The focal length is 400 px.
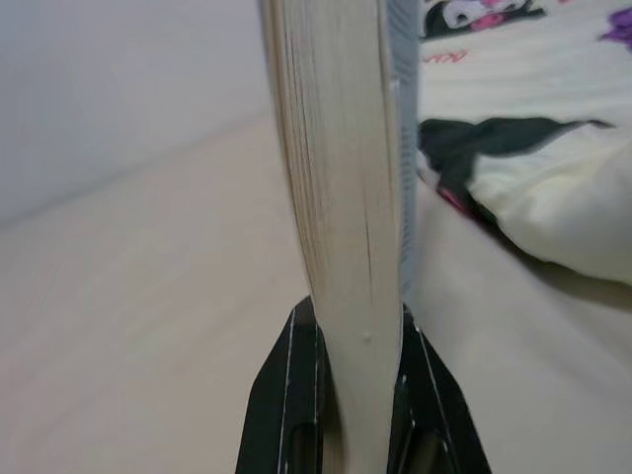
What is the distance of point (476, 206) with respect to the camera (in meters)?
0.327

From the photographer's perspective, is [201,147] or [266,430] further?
[201,147]

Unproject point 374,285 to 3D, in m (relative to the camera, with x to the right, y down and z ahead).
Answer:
(0.010, 0.009, 0.073)

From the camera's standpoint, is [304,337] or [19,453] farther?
[19,453]

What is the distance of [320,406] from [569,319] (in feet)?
0.719

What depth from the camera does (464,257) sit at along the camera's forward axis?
0.982ft

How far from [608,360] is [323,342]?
0.201 m

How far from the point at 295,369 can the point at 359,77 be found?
0.054m

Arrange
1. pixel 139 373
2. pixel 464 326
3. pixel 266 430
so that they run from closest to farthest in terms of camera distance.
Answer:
pixel 266 430 < pixel 464 326 < pixel 139 373

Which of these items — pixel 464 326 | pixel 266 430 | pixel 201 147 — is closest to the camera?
pixel 266 430

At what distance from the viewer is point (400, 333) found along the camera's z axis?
0.244 feet

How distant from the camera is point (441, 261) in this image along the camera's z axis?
30.5 centimetres

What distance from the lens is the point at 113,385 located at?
341 mm

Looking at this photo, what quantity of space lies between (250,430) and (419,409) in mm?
28

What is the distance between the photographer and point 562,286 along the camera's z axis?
0.248 meters

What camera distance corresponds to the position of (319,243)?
0.075 metres

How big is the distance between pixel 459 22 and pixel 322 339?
0.795 m

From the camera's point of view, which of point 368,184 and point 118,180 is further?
point 118,180

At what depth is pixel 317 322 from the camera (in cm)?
8.0

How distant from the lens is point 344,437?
3.00 inches

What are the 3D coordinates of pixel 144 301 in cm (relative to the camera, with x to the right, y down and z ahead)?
(-19.1, 7.3, 43.9)

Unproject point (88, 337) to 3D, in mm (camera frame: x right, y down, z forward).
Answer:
(-242, 107, 419)

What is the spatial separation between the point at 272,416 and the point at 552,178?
0.268 metres
